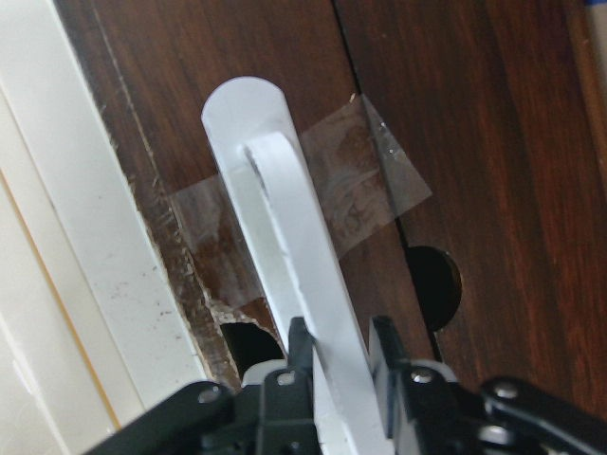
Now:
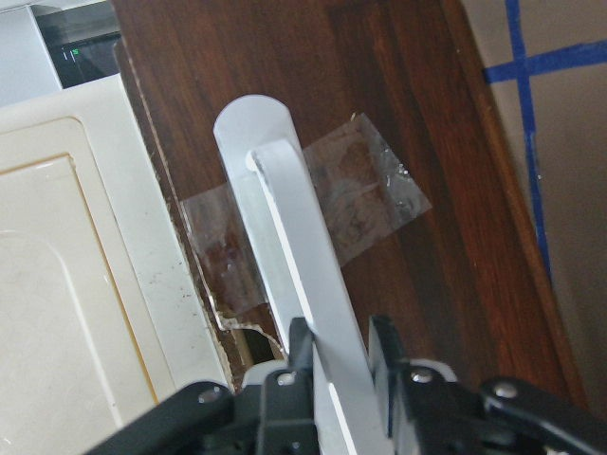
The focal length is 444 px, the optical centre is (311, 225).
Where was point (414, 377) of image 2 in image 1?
on the gripper
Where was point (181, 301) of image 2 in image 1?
[158, 321]
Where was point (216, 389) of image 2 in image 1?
on the gripper
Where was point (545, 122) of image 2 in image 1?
out of view
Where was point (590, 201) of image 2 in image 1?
out of view
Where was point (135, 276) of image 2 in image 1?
[88, 287]
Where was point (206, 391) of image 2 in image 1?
on the gripper
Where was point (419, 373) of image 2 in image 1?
on the gripper
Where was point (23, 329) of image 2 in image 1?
out of view
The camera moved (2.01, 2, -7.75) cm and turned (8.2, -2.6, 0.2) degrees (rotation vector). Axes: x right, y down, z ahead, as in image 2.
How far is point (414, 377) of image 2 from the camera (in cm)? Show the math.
Same point in image 1: it moves with the camera, so can't triangulate
Estimated depth ~ 10.9 cm
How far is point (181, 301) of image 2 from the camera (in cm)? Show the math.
Same point in image 1: (158, 321)
Lens distortion: small
Corrected for the turn = (158, 321) rotated by (-8.2, 2.6, -0.2) degrees = (175, 389)
Shift in y = 389 - 301 = 88 px
Pixels from centre = 389 - 225 = 164 px
Depth = (focal length * move down - pixels from centre * move ahead) / shift = (444 * 2 - 164 * (-7.75)) / 88 = (888 - (-1271)) / 88 = 2159 / 88 = 24.5 cm
